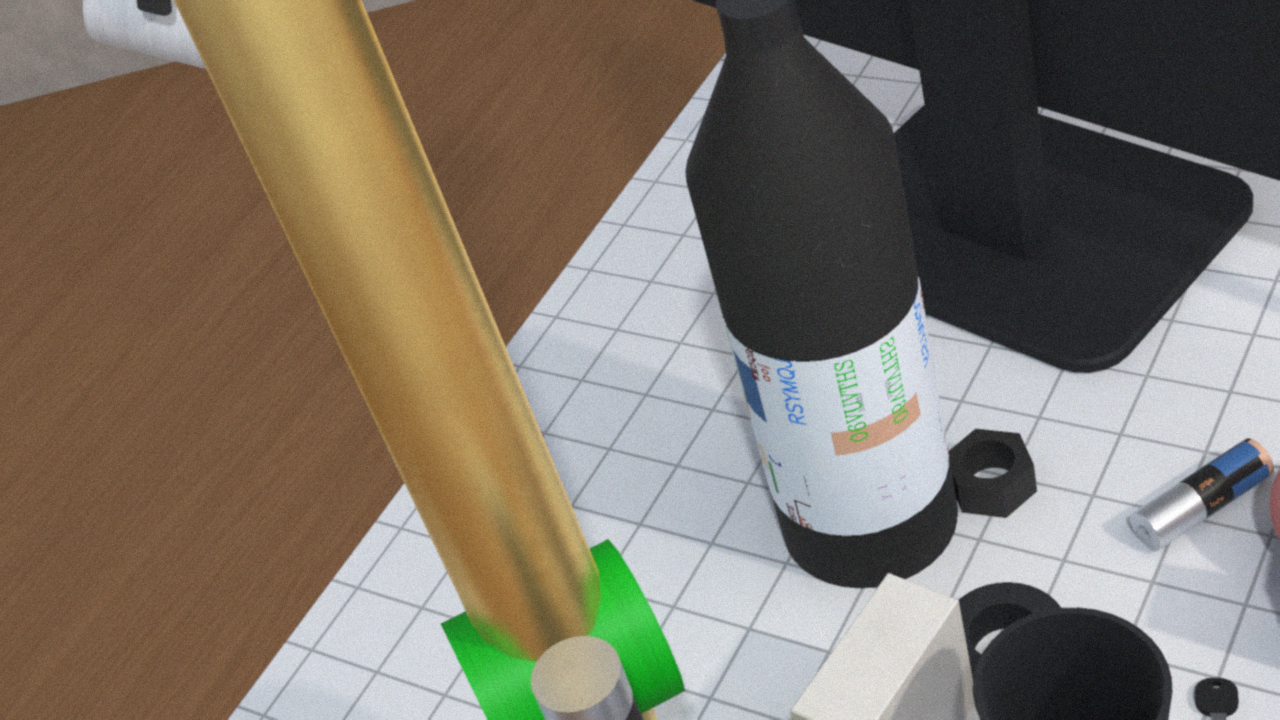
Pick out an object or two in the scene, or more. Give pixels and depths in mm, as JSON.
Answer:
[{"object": "battery", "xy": [1202, 494], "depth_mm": 852}, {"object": "nut", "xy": [995, 489], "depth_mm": 882}]

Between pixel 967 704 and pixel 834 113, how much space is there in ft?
0.905

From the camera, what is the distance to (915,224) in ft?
3.444

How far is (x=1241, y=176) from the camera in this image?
103.0 centimetres

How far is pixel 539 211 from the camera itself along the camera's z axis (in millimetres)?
2548

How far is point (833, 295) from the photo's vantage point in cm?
75.4

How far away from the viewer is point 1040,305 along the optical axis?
0.979 metres

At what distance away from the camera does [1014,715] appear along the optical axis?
2.447ft

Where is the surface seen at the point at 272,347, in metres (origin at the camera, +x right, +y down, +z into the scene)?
(-0.496, -0.017, 2.468)

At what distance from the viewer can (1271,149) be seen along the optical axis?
34.18 inches

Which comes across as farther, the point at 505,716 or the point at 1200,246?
the point at 1200,246

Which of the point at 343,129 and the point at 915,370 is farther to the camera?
the point at 915,370

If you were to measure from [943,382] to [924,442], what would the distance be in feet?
0.456

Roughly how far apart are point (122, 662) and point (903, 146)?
135.2 centimetres

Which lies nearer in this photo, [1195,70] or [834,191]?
[834,191]

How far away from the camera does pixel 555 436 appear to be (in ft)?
3.305

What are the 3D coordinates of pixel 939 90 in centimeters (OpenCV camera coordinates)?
(15.8, -14.2, 96.4)

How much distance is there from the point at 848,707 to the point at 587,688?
19.3cm
